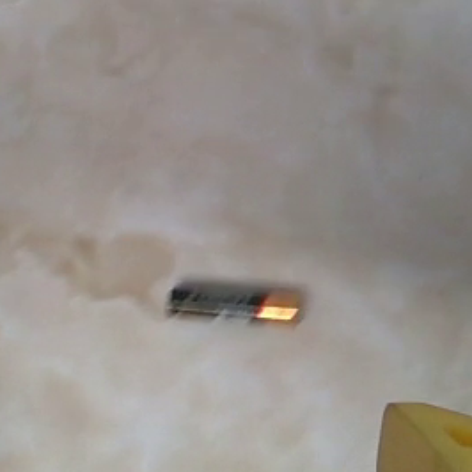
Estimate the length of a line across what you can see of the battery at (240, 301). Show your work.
True size ≈ 4.5 cm
Edges: (169, 297), (302, 306)
Size in the image = sqrt((302 - 169)^2 + (306 - 297)^2) = 133 px
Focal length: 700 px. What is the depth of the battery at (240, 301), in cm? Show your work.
Distance from the camera = focal length * true size / size in the image = 700 * 4.5 / 133 = 23.7 cm
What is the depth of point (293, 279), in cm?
23.6
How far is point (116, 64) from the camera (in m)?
0.274
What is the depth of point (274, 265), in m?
0.239
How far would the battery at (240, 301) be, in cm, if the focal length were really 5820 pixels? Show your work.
Distance from the camera = focal length * true size / size in the image = 5820 * 4.5 / 133 = 196.9 cm
